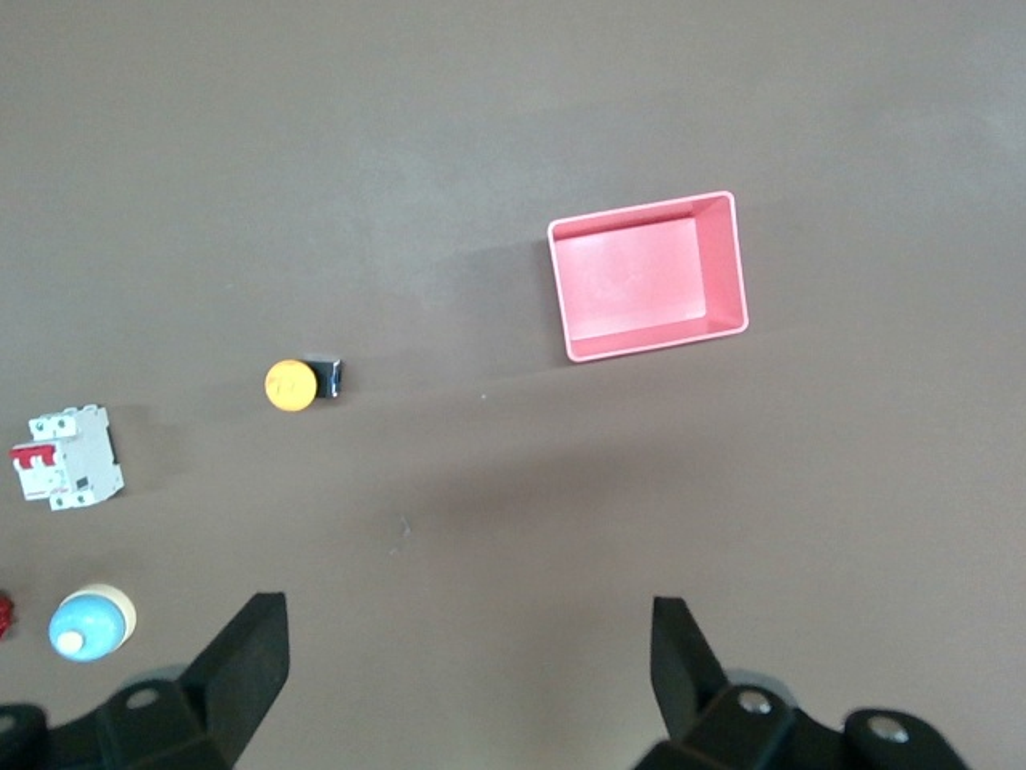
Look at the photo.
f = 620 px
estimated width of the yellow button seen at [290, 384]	0.040 m
